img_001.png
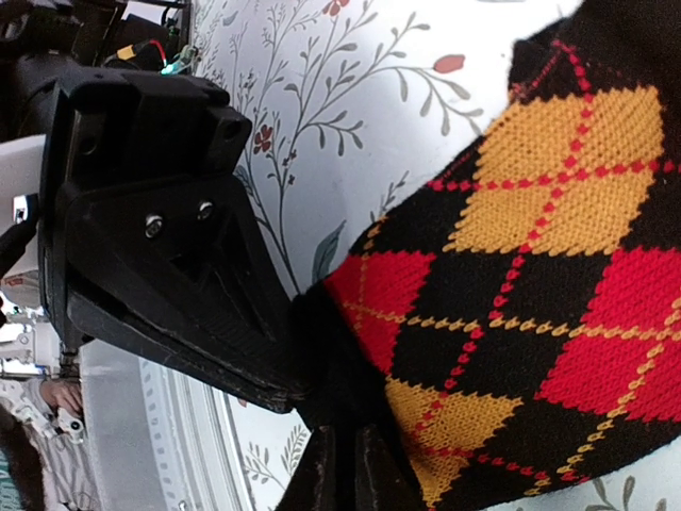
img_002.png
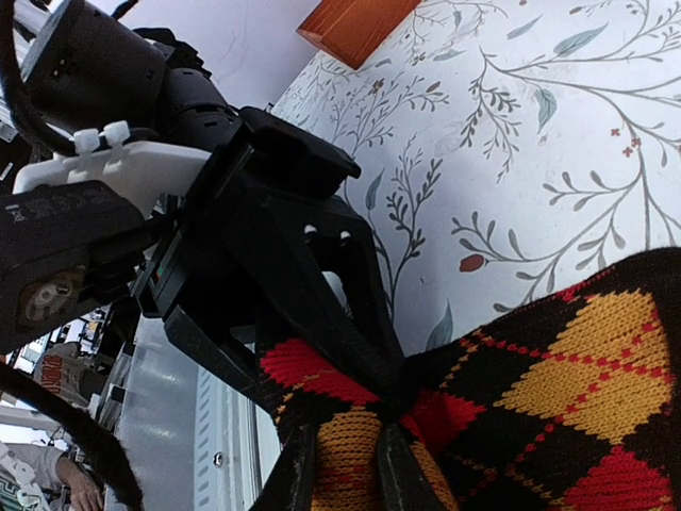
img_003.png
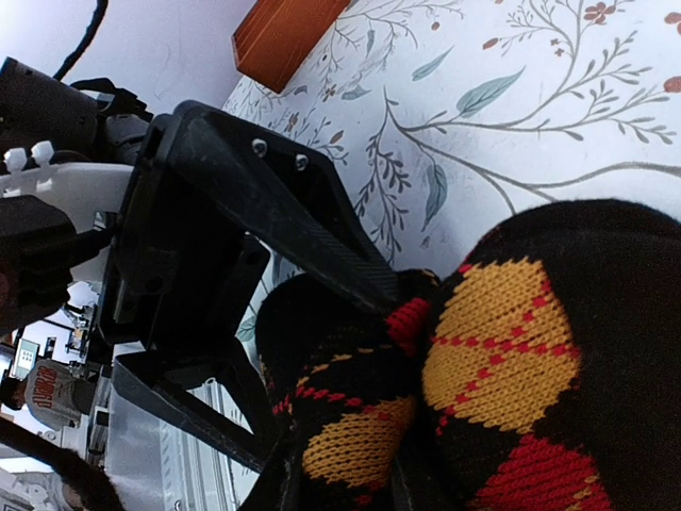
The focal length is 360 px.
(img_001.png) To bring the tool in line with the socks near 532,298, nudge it right.
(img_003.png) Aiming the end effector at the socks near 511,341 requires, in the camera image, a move up.
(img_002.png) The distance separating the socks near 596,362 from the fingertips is 3in.
